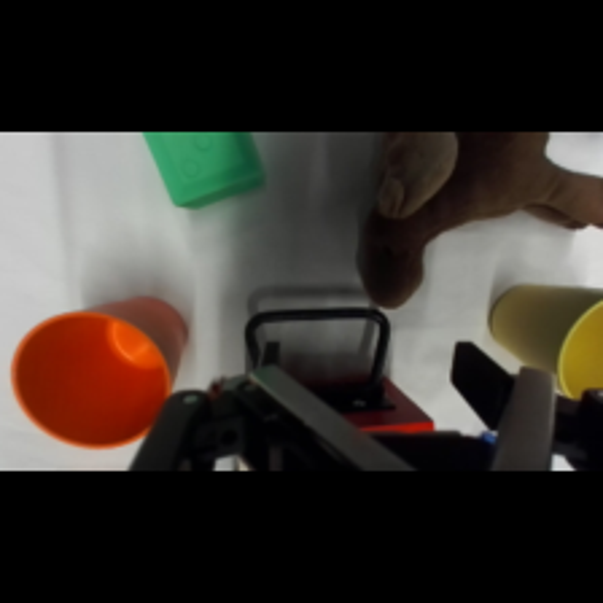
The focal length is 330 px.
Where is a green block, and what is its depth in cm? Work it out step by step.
Position in the image: (205, 165)
Endpoints: (160, 170), (262, 170)
Span in the image = 262 - 160 = 102 px
True span ≈ 5.8 cm
Distance from the camera = focal length · true span / span in the image = 330 · 5.8 / 102 = 18.8 cm
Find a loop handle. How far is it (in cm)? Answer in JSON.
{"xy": [318, 343], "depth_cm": 26.8}
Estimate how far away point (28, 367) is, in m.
0.179
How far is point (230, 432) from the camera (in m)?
0.103
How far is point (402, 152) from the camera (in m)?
0.197
